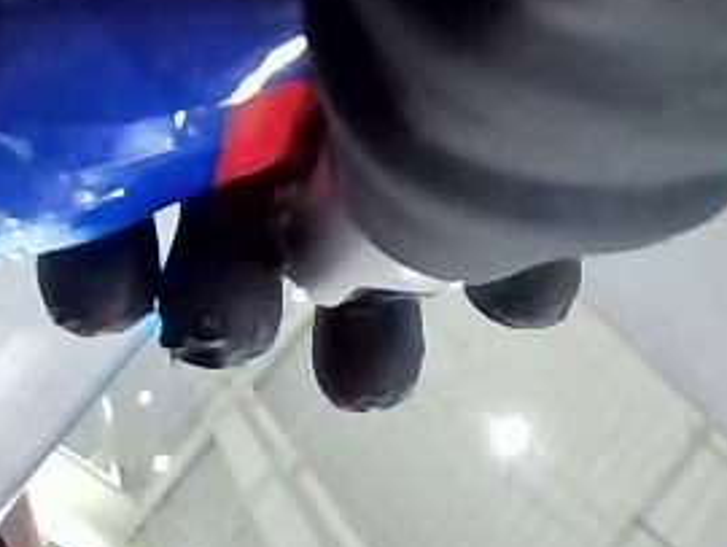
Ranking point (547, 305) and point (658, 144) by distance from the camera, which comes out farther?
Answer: point (547, 305)
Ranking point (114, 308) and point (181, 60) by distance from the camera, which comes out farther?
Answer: point (114, 308)
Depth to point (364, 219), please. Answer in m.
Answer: 0.085 meters
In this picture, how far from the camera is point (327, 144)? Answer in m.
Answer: 0.086 meters
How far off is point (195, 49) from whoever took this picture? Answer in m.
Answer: 0.082 meters
